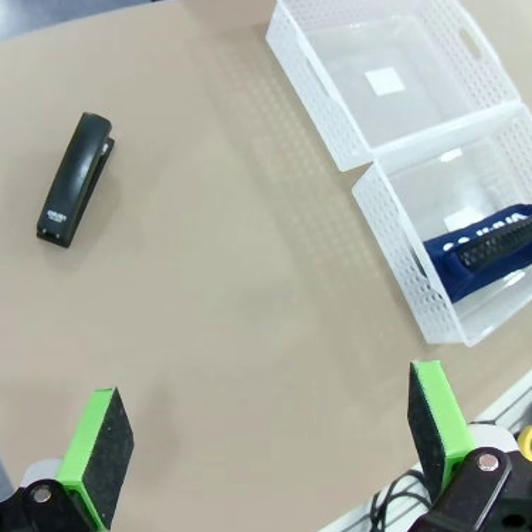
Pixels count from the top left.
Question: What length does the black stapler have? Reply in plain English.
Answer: Judging from the image, the black stapler is about 120 mm long.

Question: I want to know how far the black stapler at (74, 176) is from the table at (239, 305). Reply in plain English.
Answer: Taking depth into account, the black stapler and the table are 195 mm apart.

